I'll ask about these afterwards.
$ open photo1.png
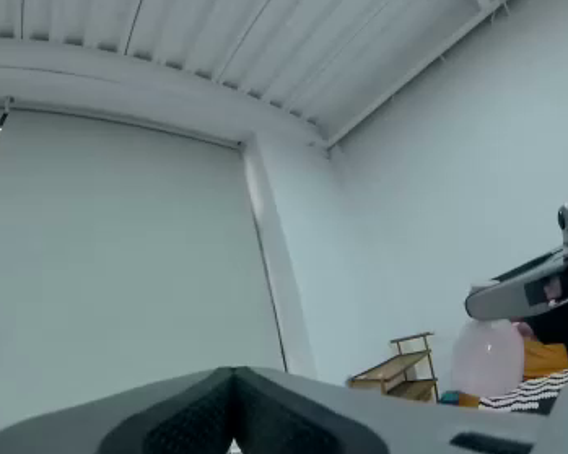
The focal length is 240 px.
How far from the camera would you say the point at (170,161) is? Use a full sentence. The camera sees the point at (170,161) at a depth of 1.50 m.
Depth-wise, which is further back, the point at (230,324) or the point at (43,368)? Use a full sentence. Between the point at (43,368) and the point at (230,324), the one that lies farther from the camera is the point at (230,324).
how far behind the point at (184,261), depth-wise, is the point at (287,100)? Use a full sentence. The camera's distance to the point at (287,100) is greater than its distance to the point at (184,261) by 0.91 m.
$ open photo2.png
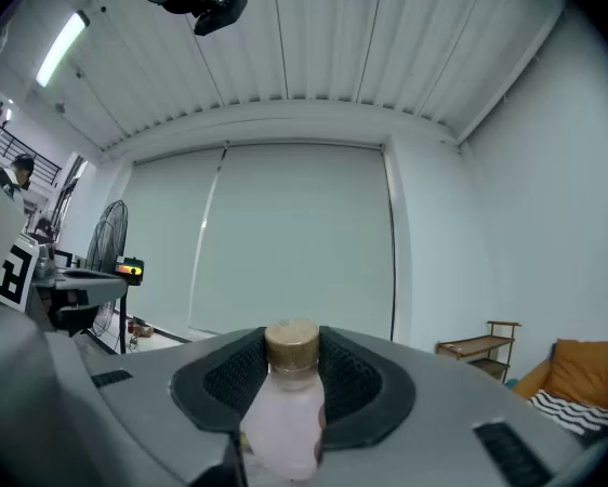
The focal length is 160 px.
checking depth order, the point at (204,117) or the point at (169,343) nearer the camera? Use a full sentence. Between the point at (169,343) and the point at (204,117), the nearer to the camera turns out to be the point at (169,343).
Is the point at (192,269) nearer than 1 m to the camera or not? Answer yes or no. no
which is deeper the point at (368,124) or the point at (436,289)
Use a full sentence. In this photo, of the point at (368,124) and the point at (436,289), the more distant one is the point at (368,124).
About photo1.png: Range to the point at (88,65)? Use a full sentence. Measured from the camera, the point at (88,65) is 1.08 m away.
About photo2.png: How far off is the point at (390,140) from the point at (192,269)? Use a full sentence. The real-world distance between the point at (192,269) and the point at (390,140) is approximately 2.31 m.
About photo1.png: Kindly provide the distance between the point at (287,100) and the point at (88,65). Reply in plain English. Straight-line distance, the point at (287,100) to the point at (88,65): 1.64 m.
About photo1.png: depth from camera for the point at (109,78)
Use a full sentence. From where the picture was taken, the point at (109,78) is about 1.19 m away.
